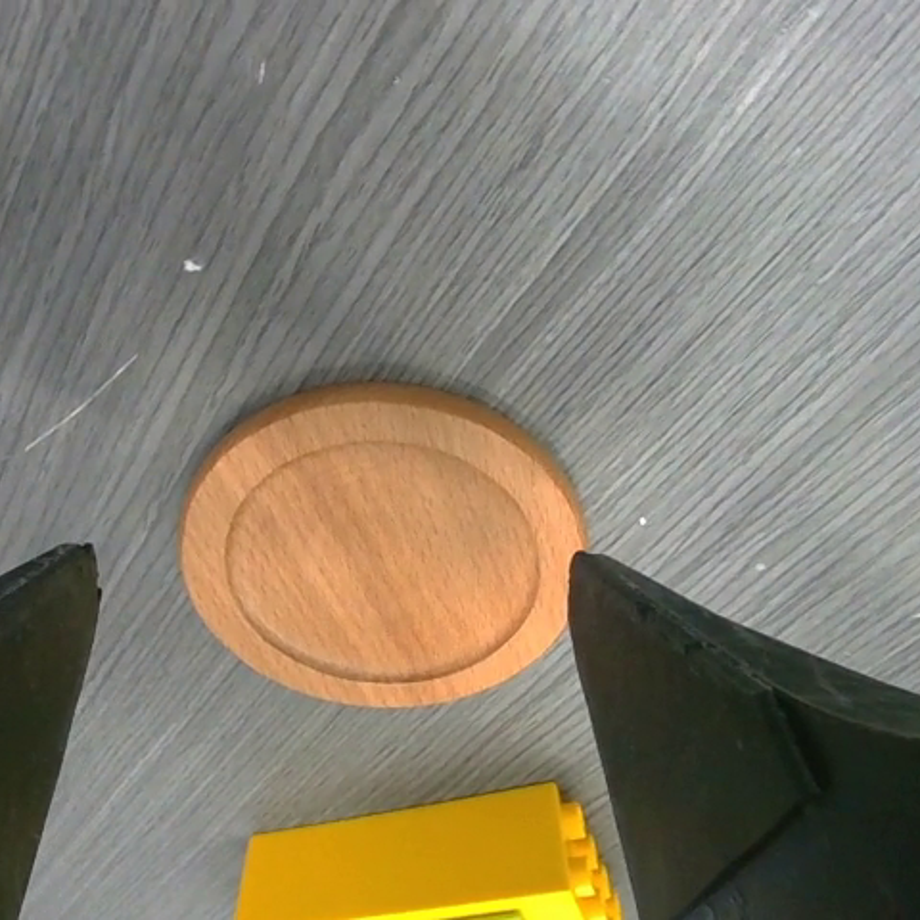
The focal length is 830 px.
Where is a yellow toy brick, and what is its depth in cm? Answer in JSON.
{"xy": [489, 857], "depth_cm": 22.1}
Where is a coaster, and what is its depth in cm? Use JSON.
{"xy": [382, 518], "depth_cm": 17.6}
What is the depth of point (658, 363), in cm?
15.8
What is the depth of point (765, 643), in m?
0.099
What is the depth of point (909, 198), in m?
0.137
